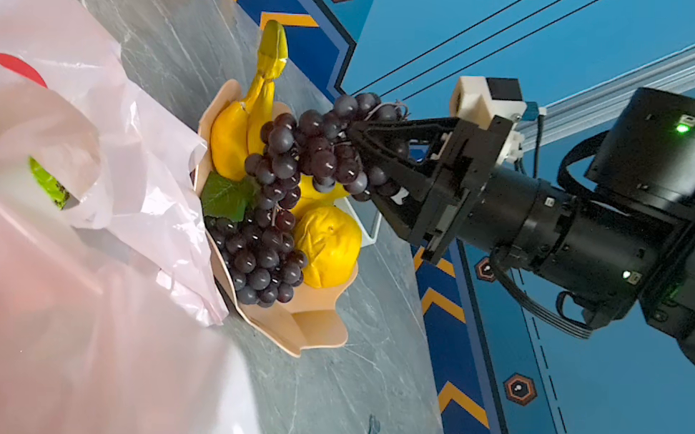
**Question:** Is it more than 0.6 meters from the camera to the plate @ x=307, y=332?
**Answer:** No.

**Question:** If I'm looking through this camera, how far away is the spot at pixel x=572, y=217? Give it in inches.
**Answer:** 14.3 inches.

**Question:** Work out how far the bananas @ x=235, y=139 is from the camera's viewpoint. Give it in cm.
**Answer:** 43.1 centimeters.

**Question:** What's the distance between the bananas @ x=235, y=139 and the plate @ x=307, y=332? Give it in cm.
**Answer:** 18.6 centimeters.

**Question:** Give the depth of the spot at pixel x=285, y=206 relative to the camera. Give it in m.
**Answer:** 0.418 meters.

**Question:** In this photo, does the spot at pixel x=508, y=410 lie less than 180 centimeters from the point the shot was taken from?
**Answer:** Yes.

